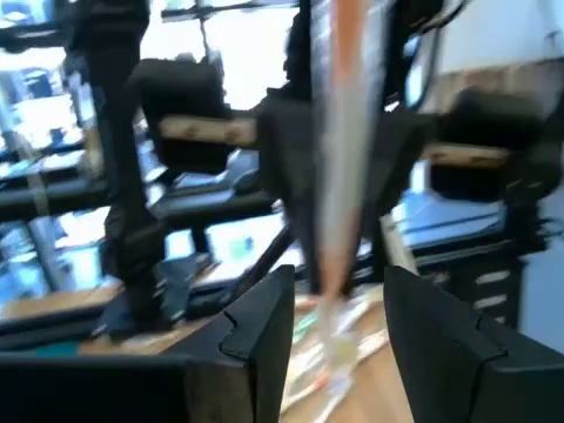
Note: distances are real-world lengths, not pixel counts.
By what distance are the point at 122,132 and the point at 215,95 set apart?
33.5 cm

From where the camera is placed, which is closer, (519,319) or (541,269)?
(519,319)

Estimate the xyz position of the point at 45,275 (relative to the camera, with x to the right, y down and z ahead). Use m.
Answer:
(-1.236, 0.336, 2.042)

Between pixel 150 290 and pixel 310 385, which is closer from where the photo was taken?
pixel 310 385

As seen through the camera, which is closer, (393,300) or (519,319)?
(393,300)

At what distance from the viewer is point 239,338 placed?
0.211 feet

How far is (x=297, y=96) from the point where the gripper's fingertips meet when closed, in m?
0.104

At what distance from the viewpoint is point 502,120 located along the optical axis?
16.6 centimetres

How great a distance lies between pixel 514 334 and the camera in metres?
0.064

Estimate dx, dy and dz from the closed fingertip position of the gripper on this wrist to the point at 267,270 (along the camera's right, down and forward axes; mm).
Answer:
(-37, 66, 443)

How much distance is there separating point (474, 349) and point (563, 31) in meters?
3.941

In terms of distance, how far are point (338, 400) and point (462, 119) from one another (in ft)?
1.038

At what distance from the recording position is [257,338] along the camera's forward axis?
0.211 ft

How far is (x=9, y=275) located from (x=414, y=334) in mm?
3416

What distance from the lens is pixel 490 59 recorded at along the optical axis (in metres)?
3.009

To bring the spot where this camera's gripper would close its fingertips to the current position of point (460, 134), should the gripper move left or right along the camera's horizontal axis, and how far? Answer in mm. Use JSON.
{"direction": "right", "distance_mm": 69}

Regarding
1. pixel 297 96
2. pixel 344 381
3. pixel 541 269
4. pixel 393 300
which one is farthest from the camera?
pixel 541 269

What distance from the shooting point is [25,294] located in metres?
2.590

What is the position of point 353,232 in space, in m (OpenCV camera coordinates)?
(0.027, 0.008, 0.142)

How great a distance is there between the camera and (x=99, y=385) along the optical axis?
36mm

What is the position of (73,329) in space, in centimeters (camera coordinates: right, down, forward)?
(-30.6, 17.4, 57.1)

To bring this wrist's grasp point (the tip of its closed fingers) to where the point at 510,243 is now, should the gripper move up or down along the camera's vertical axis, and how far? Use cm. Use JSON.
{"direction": "down", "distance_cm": 3.2}

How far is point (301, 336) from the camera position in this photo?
0.487 m

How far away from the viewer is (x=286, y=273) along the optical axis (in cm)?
9.8

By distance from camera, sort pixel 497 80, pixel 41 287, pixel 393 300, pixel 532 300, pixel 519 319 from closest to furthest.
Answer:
pixel 393 300 → pixel 519 319 → pixel 532 300 → pixel 41 287 → pixel 497 80

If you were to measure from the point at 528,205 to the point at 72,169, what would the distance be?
39.63 inches

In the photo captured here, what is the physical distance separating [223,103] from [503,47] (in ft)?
11.763
